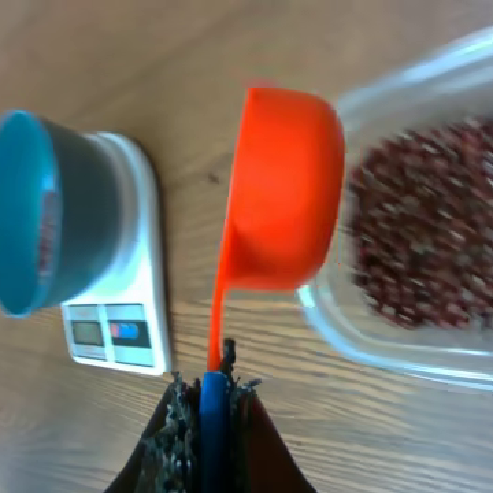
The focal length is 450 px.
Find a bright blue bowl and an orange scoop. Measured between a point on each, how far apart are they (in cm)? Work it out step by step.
Bright blue bowl: pixel (54, 166), depth ≈ 30.4 cm
Orange scoop: pixel (288, 171), depth ≈ 11.5 cm
Difference across the image ≈ 13.8 cm
Depth difference = 30.4 - 11.5 = 18.9 cm
Straight-line distance = √(difference across the image² + depth difference²) = √(13.8² + 18.9²) = 23.4 cm
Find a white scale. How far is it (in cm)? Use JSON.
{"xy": [114, 315], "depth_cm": 40.4}
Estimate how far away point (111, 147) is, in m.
0.379
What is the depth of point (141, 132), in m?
0.413
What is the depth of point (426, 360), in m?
0.167
